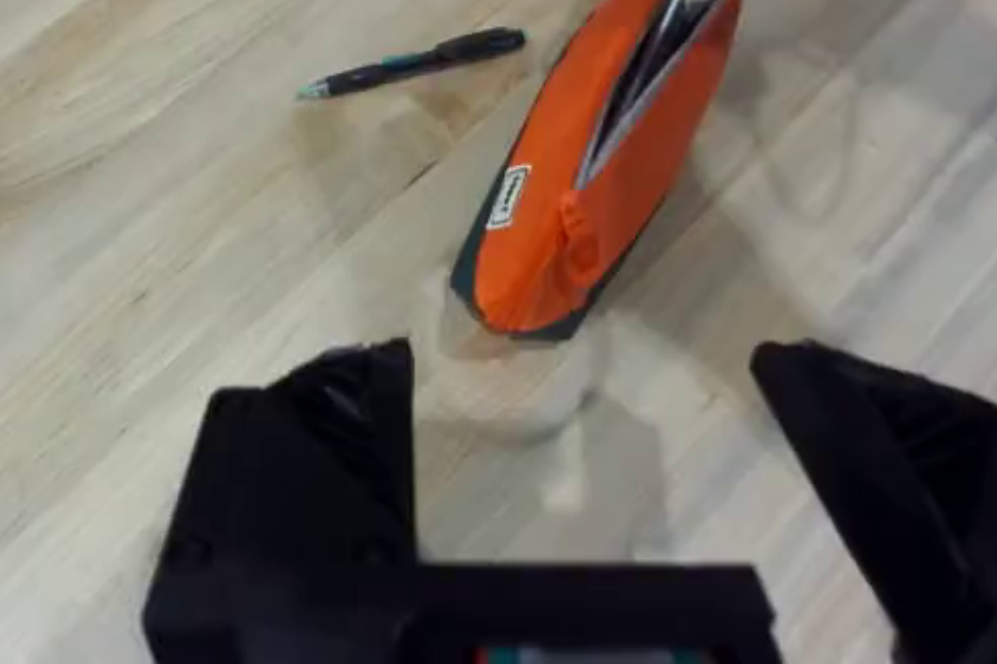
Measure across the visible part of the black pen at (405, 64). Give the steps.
True size ≈ 14.3 cm
Opposite edges: (301, 90), (523, 35)
Apparent size = sqrt((523 - 301)^2 + (90 - 35)^2) = 229 px
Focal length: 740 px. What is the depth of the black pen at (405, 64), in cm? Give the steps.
Depth = focal length * true size / apparent size = 740 * 14.3 / 229 = 46.2 cm
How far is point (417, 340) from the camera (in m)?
0.419
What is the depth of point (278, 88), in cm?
45.6
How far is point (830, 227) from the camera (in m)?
0.452
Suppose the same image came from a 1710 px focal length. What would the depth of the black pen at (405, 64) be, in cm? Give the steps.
Depth = focal length * true size / apparent size = 1710 * 14.3 / 229 = 106.8 cm
